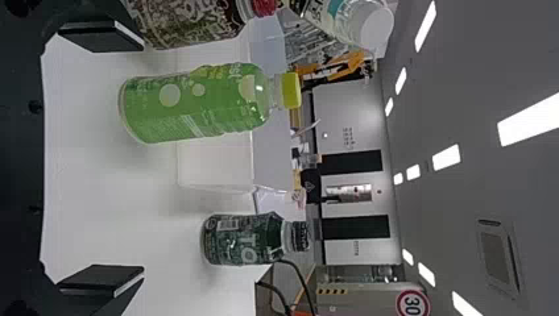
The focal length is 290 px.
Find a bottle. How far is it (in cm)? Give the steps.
Position in the image: (214, 102)
Endpoints: (121, 116), (298, 85)
Apparent size = sqrt((298 - 121)**2 + (116 - 85)**2) = 180 px
Real size ~ 15.3 cm
Depth = focal length * real size / apparent size = 290 * 15.3 / 180 = 24.6 cm
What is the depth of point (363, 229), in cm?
854.1
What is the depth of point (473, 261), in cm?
402.5
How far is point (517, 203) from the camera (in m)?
3.00
